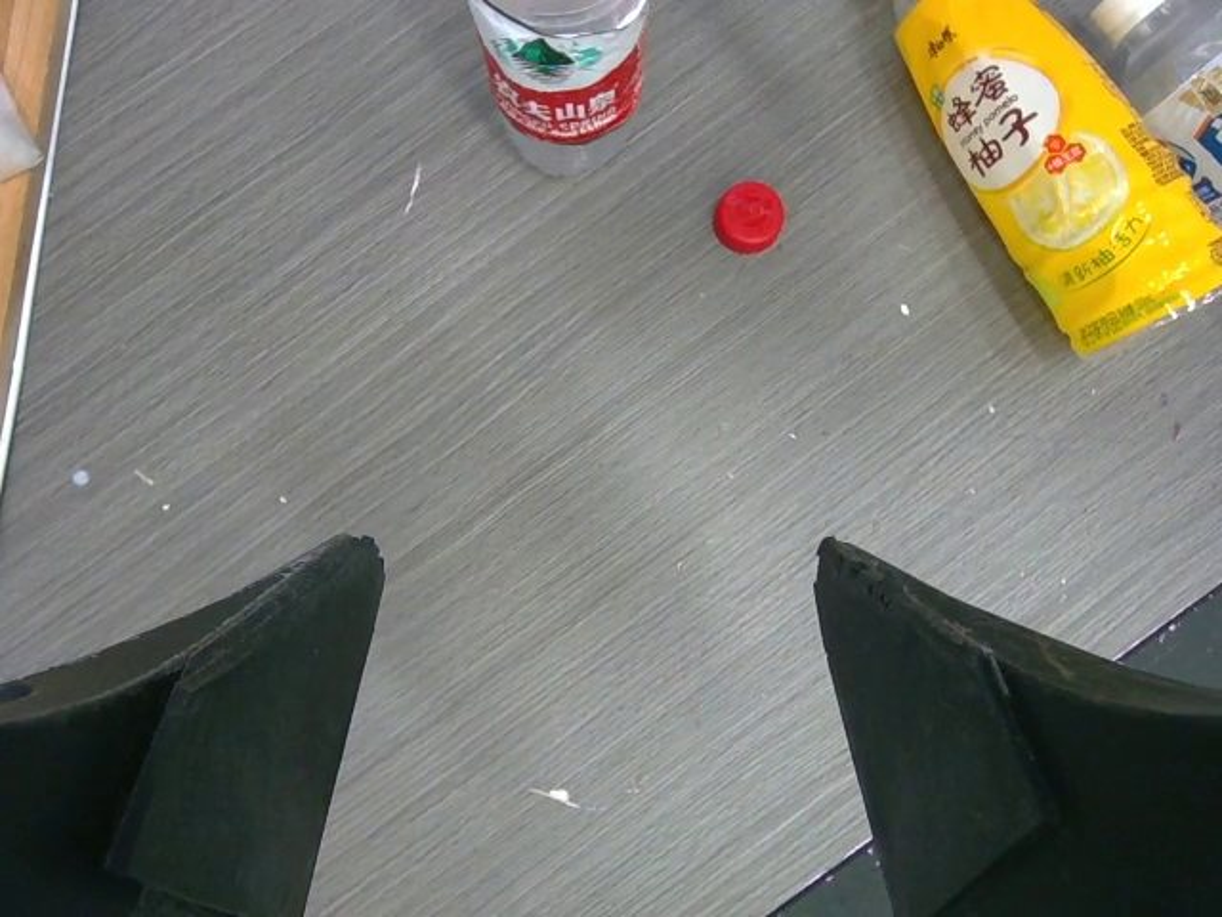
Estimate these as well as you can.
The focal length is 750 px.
> Could you tell me the width of the red cap in mm? Digits only.
31
> Out of the bottle seen at (x=562, y=58) and the red cap, which one is the farther away?
red cap
